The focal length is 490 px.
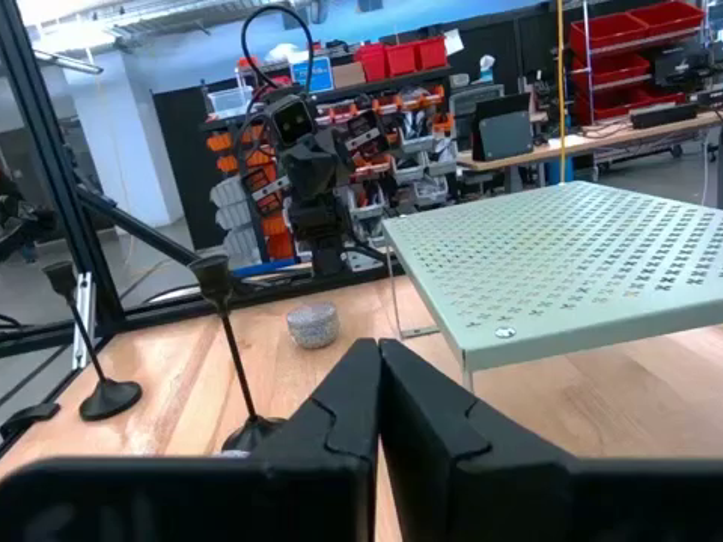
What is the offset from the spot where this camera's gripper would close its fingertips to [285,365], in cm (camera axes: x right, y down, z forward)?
(-9.0, 8.8, 43.9)

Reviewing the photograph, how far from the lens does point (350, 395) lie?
0.076 m

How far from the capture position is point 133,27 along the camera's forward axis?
3940 mm

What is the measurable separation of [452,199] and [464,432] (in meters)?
2.435

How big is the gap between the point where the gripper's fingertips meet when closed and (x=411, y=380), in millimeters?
27

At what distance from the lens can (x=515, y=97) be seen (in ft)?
7.315

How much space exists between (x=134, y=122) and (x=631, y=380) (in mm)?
4635

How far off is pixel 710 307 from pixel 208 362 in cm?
51.0

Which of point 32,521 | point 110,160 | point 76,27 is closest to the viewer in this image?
point 32,521

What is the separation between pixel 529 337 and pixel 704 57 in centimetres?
414.7

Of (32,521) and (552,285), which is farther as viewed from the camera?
(552,285)

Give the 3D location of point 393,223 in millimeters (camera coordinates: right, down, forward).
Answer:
(32, -48, 502)

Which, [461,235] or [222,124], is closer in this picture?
[461,235]

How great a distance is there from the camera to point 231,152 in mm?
2748

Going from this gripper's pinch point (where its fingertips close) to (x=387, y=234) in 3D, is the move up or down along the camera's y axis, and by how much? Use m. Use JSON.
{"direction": "up", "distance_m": 0.054}

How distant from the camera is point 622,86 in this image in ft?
12.537

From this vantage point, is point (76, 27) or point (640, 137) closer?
point (640, 137)

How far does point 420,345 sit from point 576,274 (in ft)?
0.870

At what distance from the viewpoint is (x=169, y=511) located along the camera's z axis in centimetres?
3.4

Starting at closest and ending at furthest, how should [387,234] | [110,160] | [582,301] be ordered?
[582,301] → [387,234] → [110,160]

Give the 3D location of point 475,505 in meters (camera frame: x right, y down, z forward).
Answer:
(0.012, 0.025, 0.052)

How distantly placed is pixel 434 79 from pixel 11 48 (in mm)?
1950

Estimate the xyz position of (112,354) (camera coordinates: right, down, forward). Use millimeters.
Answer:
(-363, 122, 679)

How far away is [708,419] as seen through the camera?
353 mm

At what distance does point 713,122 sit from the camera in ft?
7.727

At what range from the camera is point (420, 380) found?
0.272 feet

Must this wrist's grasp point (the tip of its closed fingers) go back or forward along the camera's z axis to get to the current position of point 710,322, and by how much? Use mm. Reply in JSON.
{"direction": "forward", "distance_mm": 123}
